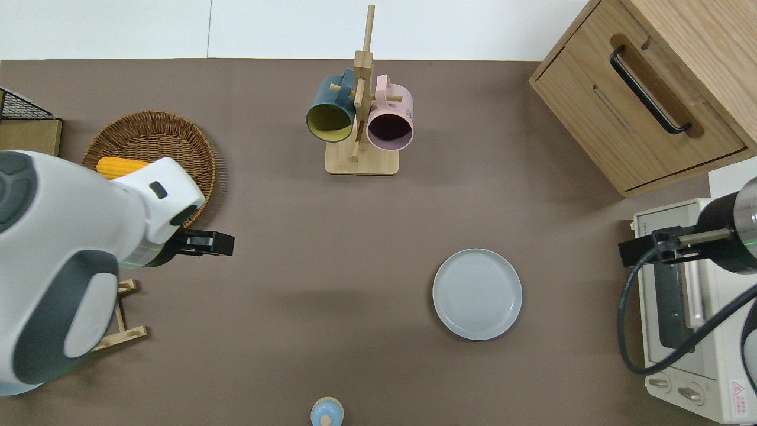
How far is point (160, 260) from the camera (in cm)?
47.2
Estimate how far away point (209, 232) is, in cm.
51.5
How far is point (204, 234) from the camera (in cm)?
55.1
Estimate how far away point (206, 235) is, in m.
0.55
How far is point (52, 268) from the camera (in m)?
0.30
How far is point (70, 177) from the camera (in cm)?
31.0
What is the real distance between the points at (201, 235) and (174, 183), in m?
0.14
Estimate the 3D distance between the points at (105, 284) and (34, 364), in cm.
7.0
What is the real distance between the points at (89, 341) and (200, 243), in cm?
19.0
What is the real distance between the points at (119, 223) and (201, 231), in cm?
18.7
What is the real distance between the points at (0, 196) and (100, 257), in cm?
8.4
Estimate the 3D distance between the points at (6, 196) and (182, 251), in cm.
26.1
